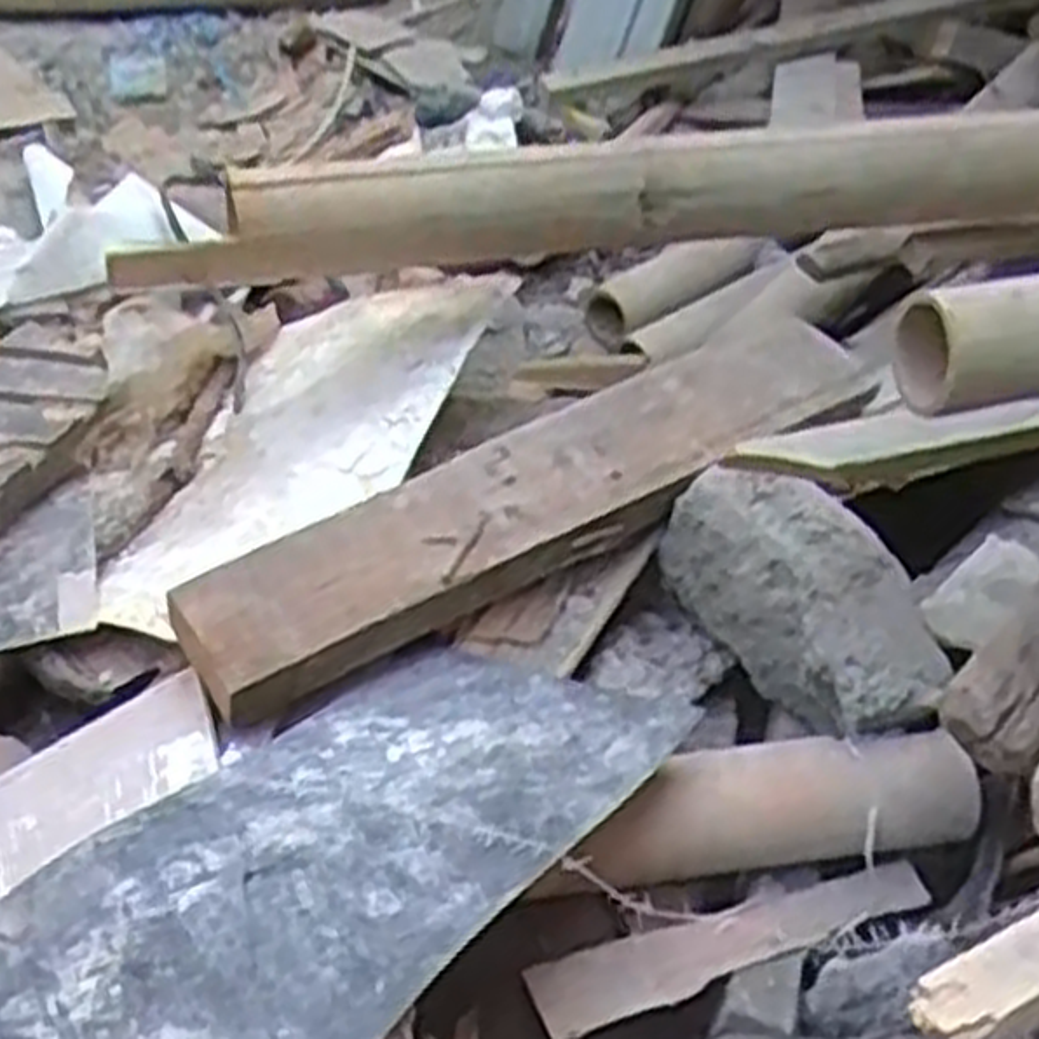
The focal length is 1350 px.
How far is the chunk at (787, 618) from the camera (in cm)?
86.2
